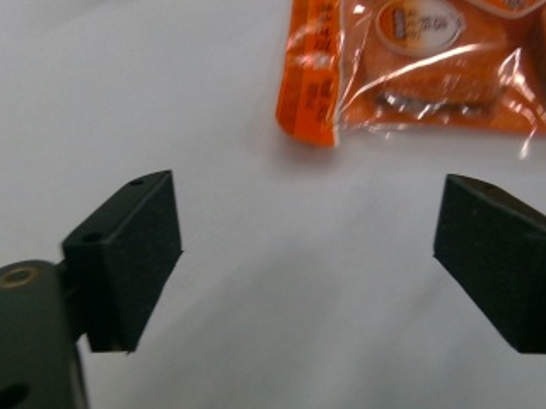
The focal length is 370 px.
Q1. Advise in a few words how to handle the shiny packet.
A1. Grip it gently to avoid crushing it.

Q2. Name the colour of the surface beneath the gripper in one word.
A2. Grey

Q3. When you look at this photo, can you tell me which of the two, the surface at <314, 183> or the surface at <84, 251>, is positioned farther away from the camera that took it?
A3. The surface at <314, 183>.

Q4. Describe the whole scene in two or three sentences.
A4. Two dark gripper jaws reach in from the left and right over a plain, pale surface. A shiny, partly clear packet with orange ends and printed writing lies at the top right, cut off by the edge of the photo.

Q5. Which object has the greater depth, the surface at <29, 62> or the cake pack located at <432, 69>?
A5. The surface at <29, 62>.

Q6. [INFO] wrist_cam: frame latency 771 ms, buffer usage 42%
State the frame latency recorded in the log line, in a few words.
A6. 771 ms

